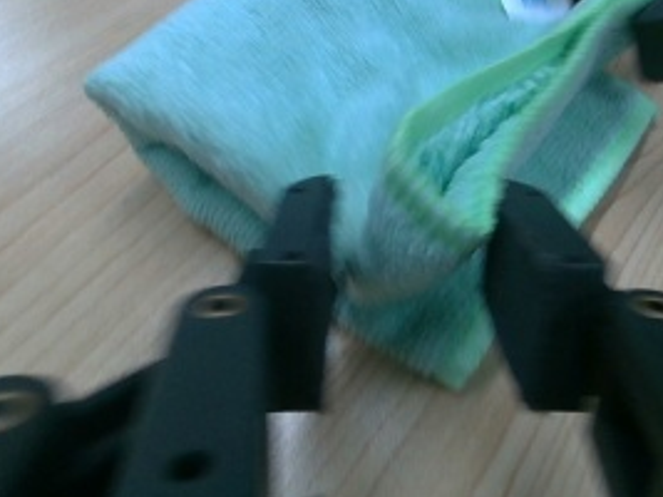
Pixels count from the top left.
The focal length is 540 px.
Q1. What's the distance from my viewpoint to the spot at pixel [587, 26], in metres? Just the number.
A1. 0.125

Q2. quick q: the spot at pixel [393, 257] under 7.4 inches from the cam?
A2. yes

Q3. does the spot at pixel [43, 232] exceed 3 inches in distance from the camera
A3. yes

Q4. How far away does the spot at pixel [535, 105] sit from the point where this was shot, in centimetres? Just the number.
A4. 11.8

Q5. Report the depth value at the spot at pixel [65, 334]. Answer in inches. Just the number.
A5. 5.3

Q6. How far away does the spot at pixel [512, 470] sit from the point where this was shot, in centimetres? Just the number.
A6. 11.4

